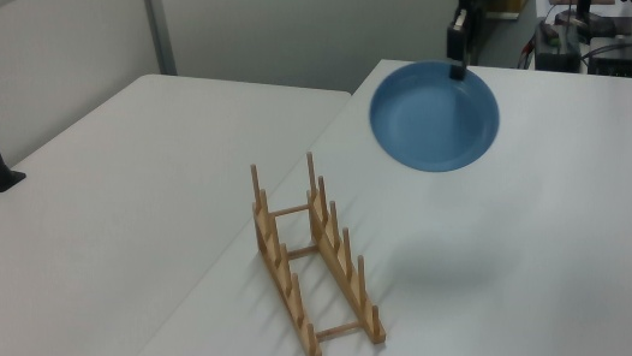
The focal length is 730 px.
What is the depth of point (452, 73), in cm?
113.9
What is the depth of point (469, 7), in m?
1.059
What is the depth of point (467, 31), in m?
1.090
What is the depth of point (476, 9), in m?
1.088
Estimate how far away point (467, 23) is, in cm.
107.3
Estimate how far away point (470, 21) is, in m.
1.075
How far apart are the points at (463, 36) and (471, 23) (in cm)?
4.2
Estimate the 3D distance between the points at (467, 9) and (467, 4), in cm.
0.7
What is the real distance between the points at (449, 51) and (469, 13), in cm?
6.2
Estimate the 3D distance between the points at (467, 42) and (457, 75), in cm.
5.3
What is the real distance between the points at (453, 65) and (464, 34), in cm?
7.8
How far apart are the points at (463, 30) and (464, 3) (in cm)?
4.1
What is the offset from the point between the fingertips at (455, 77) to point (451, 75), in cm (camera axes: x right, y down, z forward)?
-1.0, 0.0, -1.5
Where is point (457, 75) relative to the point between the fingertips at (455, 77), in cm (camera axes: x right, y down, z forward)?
-0.1, 0.1, -2.0
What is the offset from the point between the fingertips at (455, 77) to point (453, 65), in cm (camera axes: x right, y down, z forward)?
-0.8, -1.2, -2.5
